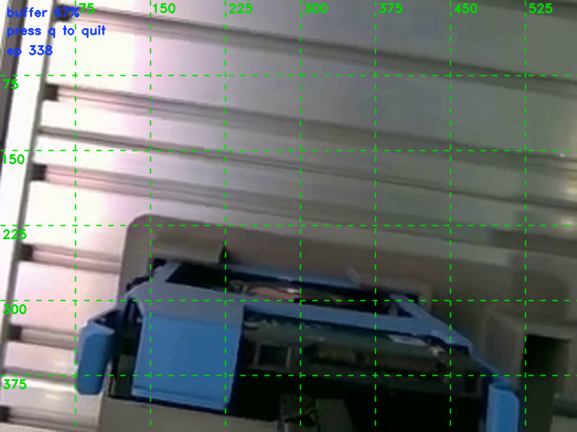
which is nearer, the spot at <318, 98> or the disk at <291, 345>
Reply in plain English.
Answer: The disk at <291, 345>, I think.
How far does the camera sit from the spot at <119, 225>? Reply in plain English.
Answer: 0.34 m, roughly.
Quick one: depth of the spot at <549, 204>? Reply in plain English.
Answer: Maybe 0.35 m.
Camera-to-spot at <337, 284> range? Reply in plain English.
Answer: I'd say 0.31 m.
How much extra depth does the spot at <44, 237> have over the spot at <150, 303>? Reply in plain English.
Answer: That's about 0.14 m.
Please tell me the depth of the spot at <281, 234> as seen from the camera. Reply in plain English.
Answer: 0.34 m, roughly.
